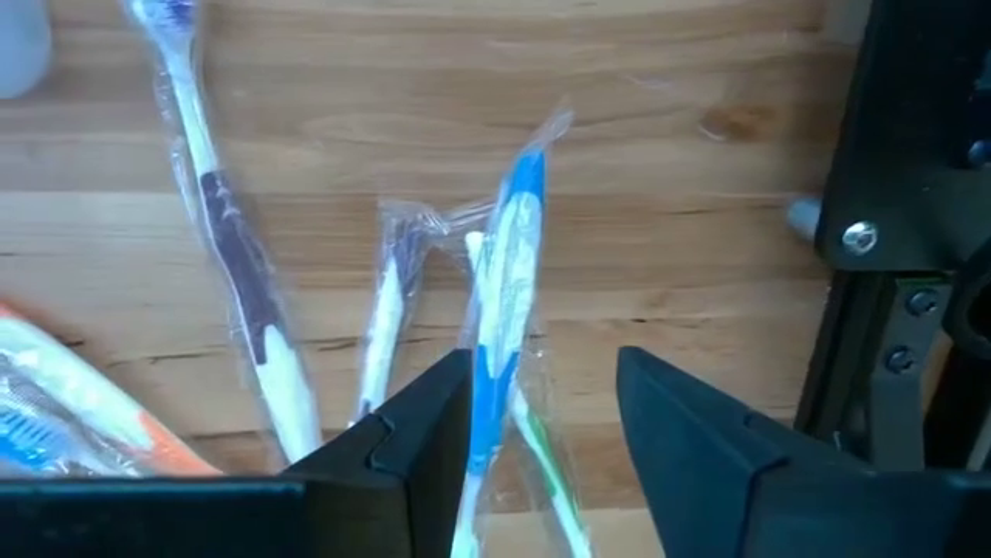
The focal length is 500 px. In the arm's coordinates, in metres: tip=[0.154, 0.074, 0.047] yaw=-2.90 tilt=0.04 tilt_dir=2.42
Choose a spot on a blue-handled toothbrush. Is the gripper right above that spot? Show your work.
Blue-handled toothbrush: at (504, 295)
Where the gripper would land: (536, 279)
Error right in the image ~ -0.010 m
Error up in the image ~ -0.006 m
Image right, in the arm's axes = (cos(yaw), sin(yaw)) = (cos(-2.90), sin(-2.90)) = (-0.971, -0.239)
Image up, in the arm's axes = (-sin(yaw), cos(yaw)) = (0.239, -0.971)
Move = error right * image right + error up * image up = -0.010 * (-0.971, -0.239) + (-0.006) * (0.239, -0.971) = (0.008, 0.008) m
Goal = tip + move = (0.154, 0.074) + (0.008, 0.008) = (0.162, 0.082) m
Length of the move = sqrt(0.008**2 + 0.008**2) = 0.011 m
Lined up (within 0.02 m)? 0.011 < 0.02, so yes
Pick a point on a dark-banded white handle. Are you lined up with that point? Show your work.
Dark-banded white handle: at (234, 264)
Where the gripper would land: (536, 279)
Error right in the image ~ -0.098 m
Error up in the image ~ 0.000 m
Image right, in the arm's axes = (cos(yaw), sin(yaw)) = (cos(-2.90), sin(-2.90)) = (-0.971, -0.239)
Image up, in the arm's axes = (-sin(yaw), cos(yaw)) = (0.239, -0.971)
Move = error right * image right + error up * image up = -0.098 * (-0.971, -0.239) + 0.000 * (0.239, -0.971) = (0.095, 0.023) m
Goal = tip + move = (0.154, 0.074) + (0.095, 0.023) = (0.249, 0.097) m
Length of the move = sqrt(0.095**2 + 0.023**2) = 0.098 m
Lined up (within 0.02 m)? 0.098 >= 0.02, so no
